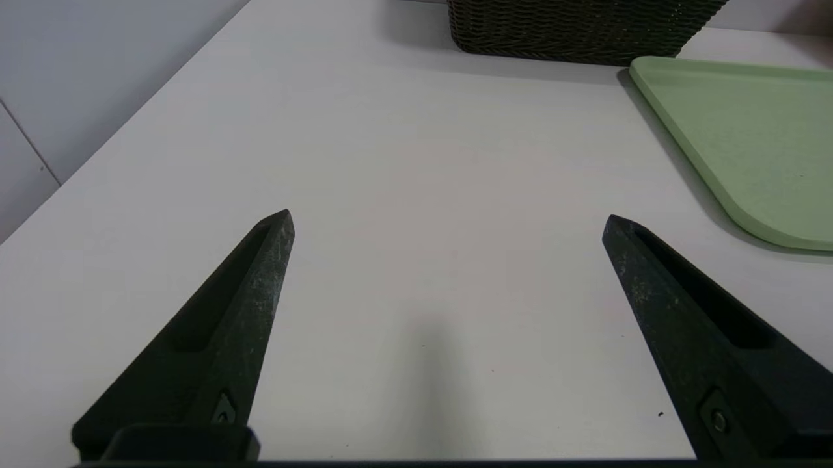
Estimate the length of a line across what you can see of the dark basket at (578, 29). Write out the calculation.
Actual size ≈ 23.9 cm
Opposite edges: (451, 33), (696, 33)
Apparent size = 696 - 451 = 245 px
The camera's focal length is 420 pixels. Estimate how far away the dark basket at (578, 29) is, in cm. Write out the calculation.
Distance = focal length · actual size / apparent size = 420 · 23.9 / 245 = 41.0 cm
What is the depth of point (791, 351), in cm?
7.4
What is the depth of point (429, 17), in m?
0.51
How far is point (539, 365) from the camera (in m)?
0.19
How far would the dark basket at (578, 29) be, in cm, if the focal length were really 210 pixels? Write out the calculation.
Distance = focal length · actual size / apparent size = 210 · 23.9 / 245 = 20.5 cm
